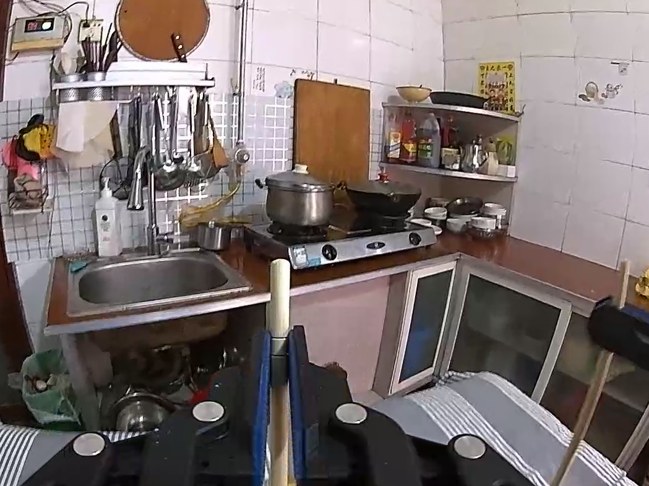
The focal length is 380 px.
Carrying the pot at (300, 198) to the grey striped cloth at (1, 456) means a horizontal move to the left in the frame.
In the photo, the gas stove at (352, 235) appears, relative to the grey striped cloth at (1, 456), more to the right.
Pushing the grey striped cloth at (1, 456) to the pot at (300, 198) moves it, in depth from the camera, farther
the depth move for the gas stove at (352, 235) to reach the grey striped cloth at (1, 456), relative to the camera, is closer
